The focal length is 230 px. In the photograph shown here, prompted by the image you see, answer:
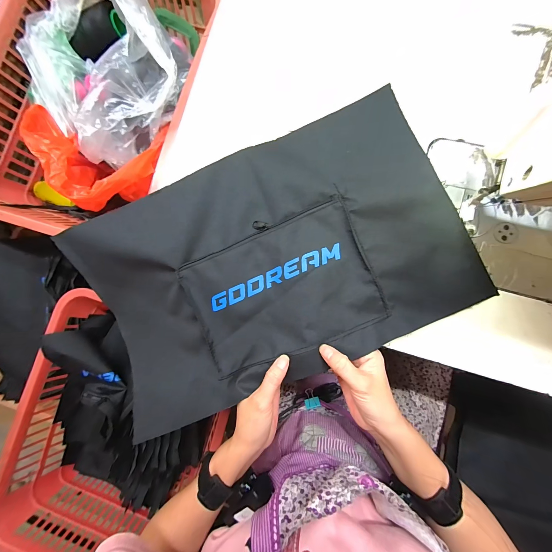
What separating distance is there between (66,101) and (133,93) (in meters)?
0.19

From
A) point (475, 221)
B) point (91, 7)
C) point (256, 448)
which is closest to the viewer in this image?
point (256, 448)

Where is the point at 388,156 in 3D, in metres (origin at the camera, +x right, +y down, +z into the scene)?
(0.154, -0.164, 0.322)

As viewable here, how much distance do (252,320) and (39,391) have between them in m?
0.47

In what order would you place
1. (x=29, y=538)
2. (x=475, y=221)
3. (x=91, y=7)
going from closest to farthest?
(x=475, y=221)
(x=91, y=7)
(x=29, y=538)

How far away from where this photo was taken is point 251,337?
305mm

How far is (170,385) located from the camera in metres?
0.32

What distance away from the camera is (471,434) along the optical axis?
54.9 cm

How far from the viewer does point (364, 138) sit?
0.33 meters

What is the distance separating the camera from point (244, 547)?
0.21 metres

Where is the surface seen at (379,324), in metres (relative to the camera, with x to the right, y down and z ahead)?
(0.127, 0.060, 0.286)

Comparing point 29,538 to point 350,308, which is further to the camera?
point 29,538

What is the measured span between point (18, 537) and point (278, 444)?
532mm

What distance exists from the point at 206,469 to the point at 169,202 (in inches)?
13.54

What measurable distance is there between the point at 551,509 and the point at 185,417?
82.6 cm

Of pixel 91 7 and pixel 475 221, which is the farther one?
pixel 91 7

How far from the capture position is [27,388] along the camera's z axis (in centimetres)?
43.8

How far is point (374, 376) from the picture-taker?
26.1 cm

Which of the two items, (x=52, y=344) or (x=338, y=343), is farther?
(x=52, y=344)

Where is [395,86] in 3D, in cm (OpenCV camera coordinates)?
(19.0, -30.1, 37.3)

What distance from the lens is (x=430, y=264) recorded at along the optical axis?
11.89 inches

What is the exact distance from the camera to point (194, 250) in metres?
0.33

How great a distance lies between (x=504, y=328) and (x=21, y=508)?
2.884 ft
